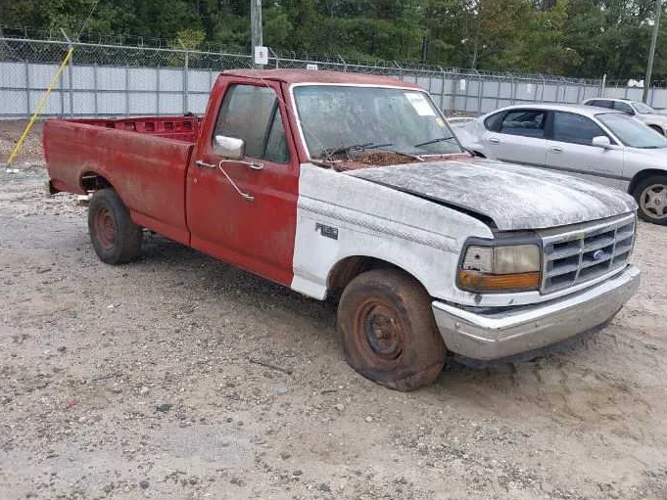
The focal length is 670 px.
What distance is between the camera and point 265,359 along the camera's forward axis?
4.58 m

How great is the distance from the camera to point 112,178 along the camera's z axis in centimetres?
613

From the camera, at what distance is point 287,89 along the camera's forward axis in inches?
183

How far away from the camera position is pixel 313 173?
4.28 meters

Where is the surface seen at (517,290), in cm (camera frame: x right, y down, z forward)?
(100, 22, 363)

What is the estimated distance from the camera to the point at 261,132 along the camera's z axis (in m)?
4.78

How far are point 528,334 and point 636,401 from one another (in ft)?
3.56

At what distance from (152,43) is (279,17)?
6.52 metres

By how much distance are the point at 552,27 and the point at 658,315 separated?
192ft

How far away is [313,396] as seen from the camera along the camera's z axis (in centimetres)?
410

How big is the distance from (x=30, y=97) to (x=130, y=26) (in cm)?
1659

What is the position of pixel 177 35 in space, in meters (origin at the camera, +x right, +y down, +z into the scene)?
(-7.88, -10.86, 33.42)

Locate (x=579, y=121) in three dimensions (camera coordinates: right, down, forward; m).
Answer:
(3.68, -1.92, 9.87)

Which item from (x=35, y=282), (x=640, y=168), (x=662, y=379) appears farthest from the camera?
(x=640, y=168)

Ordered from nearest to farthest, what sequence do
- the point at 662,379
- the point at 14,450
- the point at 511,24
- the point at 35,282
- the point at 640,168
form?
the point at 14,450, the point at 662,379, the point at 35,282, the point at 640,168, the point at 511,24

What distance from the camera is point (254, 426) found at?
3.76m

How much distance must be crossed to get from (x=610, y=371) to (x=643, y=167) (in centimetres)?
550

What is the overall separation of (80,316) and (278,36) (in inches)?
1235

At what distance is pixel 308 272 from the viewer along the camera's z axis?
14.4 ft

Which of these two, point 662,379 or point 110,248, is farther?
point 110,248

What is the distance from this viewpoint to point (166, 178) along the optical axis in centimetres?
546

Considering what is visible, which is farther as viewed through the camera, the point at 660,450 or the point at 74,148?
the point at 74,148

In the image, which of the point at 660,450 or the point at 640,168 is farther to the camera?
the point at 640,168
